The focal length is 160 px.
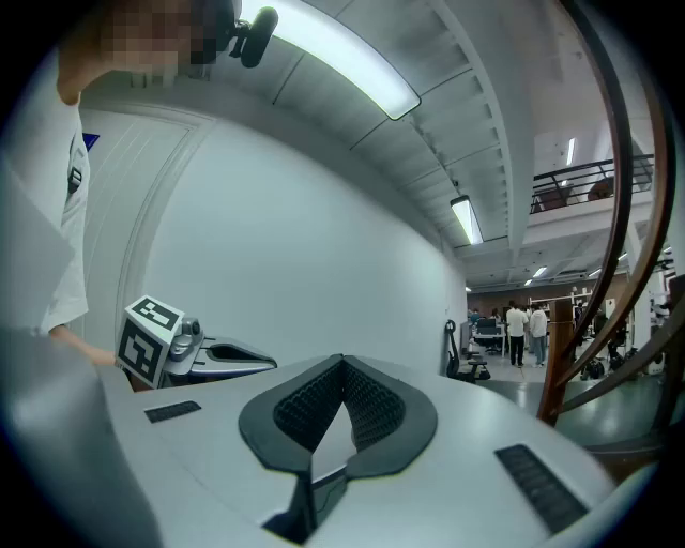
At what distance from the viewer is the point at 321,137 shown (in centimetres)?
99.5

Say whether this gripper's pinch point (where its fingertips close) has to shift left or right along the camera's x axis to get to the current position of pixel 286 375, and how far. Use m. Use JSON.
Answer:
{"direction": "left", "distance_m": 0.024}

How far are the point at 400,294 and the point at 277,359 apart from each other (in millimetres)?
1079

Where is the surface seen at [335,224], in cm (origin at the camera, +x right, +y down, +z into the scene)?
(-5.3, -32.3, 97.1)

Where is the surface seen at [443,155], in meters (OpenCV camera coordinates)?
(0.901, -1.092, 1.119)

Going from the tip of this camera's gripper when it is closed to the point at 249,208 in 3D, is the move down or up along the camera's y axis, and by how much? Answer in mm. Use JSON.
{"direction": "up", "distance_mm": 367}

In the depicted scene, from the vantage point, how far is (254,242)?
65.1 cm

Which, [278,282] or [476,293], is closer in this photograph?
[278,282]

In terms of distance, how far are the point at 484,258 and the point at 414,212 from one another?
304.3 centimetres

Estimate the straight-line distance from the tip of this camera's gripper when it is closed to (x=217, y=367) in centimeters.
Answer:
15.7

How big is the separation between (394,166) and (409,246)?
0.818 metres

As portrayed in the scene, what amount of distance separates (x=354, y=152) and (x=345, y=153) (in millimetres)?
152

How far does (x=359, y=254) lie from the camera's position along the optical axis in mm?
1072

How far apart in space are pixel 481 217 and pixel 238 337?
10.008ft

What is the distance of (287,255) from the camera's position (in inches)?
29.41

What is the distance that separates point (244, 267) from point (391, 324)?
107.3 centimetres

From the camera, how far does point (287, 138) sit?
0.804 m

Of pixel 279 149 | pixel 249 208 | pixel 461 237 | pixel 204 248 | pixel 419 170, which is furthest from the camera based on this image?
pixel 461 237

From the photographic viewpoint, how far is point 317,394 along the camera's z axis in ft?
0.252

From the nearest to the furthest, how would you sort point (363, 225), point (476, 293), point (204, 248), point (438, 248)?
point (204, 248)
point (363, 225)
point (438, 248)
point (476, 293)

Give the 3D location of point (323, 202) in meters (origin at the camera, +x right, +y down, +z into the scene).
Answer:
(-0.124, -0.449, 0.930)

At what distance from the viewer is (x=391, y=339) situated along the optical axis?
1196 millimetres

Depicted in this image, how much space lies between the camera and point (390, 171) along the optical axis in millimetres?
1424

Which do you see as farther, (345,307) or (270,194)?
(345,307)

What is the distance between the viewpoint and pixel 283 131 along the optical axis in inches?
30.97

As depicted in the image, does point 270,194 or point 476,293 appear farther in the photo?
point 476,293

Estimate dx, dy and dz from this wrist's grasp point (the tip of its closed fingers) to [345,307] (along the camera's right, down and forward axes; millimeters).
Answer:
(14, 132, 827)
